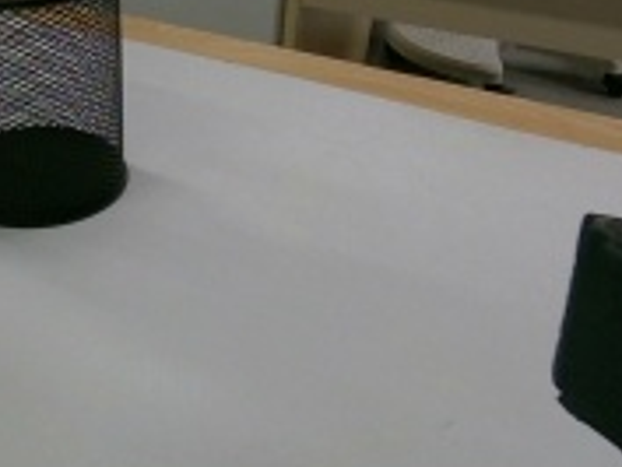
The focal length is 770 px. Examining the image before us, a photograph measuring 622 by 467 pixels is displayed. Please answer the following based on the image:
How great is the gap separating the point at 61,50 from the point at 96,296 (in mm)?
94

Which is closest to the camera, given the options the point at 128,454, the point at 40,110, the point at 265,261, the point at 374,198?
the point at 128,454

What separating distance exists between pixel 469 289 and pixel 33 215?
173 millimetres

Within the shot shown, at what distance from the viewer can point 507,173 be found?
1.271 feet

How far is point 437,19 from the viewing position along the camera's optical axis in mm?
1489

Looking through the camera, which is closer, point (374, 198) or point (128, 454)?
point (128, 454)

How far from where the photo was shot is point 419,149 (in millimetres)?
400

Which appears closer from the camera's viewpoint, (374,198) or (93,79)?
(93,79)

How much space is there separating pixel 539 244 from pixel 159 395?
17.5 cm

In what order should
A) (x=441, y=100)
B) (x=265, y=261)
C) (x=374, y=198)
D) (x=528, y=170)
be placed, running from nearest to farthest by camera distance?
1. (x=265, y=261)
2. (x=374, y=198)
3. (x=528, y=170)
4. (x=441, y=100)

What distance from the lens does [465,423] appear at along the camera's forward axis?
24.8 centimetres

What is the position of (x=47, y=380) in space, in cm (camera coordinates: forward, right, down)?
(23.5, -8.3, 4.8)

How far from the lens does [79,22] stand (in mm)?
272

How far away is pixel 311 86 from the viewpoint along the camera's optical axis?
0.454m

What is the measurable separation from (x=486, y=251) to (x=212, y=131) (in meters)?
0.146

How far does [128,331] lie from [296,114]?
19.7cm

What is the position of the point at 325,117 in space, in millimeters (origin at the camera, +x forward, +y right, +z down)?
(421, 6, -63)

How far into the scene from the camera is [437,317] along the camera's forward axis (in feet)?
0.951

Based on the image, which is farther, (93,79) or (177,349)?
(93,79)

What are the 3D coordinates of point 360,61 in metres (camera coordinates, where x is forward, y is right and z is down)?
(2.120, 0.124, -0.466)

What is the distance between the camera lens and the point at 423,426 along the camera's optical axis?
0.245 meters

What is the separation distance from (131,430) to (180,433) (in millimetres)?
15

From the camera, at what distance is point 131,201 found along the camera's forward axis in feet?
1.076
